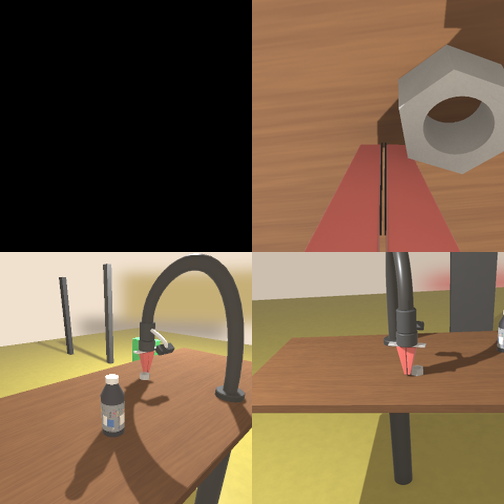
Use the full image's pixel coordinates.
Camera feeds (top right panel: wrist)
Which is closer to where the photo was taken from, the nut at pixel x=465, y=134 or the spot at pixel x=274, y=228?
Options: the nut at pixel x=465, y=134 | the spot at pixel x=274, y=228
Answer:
the nut at pixel x=465, y=134
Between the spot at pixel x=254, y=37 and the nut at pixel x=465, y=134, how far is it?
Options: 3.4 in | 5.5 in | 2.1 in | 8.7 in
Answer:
3.4 in
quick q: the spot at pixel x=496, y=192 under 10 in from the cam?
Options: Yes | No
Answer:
Yes
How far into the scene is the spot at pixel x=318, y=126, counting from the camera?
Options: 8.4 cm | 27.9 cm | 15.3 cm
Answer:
15.3 cm
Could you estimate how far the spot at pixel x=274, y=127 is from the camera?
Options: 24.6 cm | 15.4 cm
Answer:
15.4 cm
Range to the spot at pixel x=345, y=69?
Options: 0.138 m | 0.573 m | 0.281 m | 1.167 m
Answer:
0.138 m
